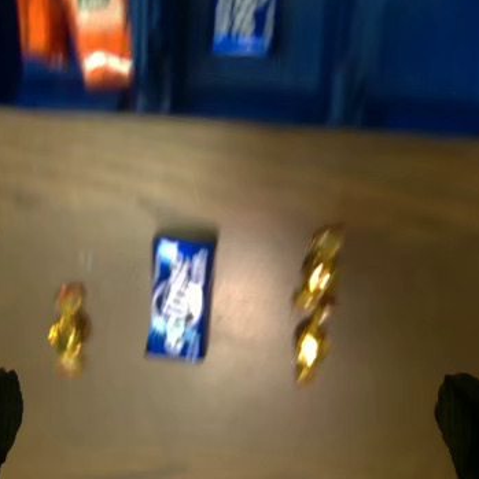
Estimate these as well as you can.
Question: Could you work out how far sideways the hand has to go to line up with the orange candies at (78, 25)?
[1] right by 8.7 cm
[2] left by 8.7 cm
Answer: 2

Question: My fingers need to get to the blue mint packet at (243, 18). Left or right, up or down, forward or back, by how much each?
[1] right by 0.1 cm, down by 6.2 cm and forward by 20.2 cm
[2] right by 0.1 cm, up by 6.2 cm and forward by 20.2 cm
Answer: 2

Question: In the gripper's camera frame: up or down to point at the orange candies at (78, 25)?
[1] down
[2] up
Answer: 2

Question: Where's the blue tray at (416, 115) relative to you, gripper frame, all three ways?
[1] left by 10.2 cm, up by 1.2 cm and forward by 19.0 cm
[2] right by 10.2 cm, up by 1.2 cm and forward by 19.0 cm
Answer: 2

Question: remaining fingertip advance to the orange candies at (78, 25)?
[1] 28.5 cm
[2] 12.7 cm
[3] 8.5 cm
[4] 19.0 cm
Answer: 4

